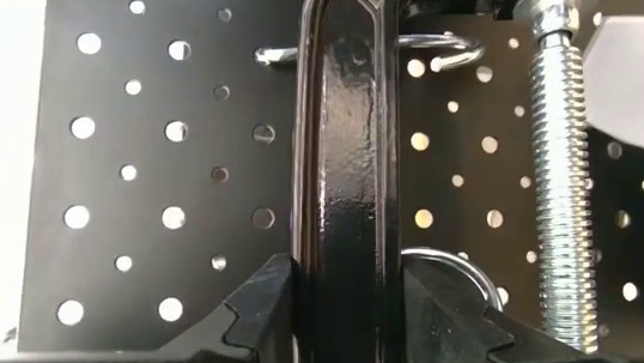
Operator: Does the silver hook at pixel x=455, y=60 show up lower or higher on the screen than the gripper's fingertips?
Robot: Higher
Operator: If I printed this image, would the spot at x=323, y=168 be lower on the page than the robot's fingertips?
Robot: No
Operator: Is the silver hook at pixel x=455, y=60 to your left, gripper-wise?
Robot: No
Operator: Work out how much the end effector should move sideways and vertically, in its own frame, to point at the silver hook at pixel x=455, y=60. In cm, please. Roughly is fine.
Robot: 5 centimetres right; 6 centimetres up
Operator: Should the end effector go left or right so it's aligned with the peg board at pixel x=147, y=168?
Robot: Left
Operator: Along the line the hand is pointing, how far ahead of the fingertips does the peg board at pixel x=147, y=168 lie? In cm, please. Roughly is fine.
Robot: 4 centimetres
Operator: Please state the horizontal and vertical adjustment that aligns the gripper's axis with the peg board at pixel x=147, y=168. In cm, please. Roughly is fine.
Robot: 7 centimetres left; 2 centimetres up
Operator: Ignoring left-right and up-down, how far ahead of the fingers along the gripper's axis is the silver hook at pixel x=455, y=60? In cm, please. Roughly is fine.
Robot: 7 centimetres
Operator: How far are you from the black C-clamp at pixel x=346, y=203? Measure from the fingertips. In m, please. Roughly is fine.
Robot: 0.02 metres
